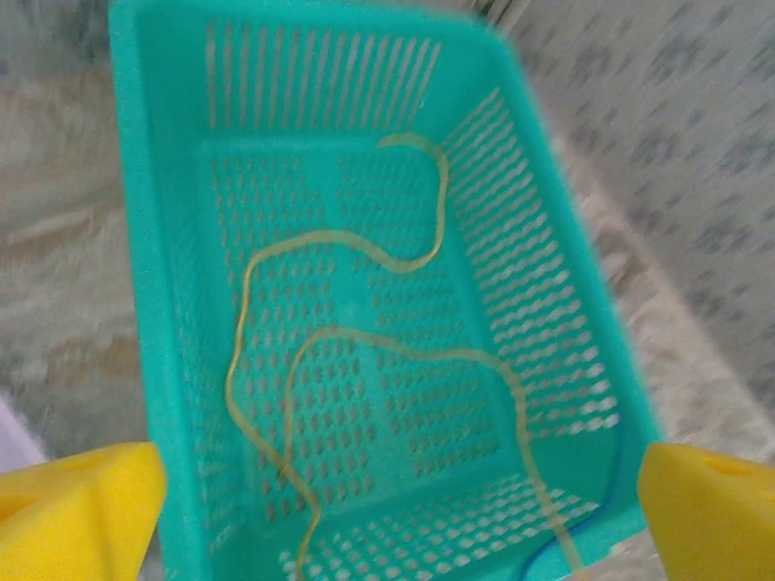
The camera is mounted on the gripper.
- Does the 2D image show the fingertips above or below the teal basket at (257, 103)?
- Below.
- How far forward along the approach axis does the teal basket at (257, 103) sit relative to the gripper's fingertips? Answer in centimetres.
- ~29.5 centimetres.
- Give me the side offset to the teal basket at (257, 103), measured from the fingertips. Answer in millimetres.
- 103 millimetres left.
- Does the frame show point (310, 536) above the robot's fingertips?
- No.
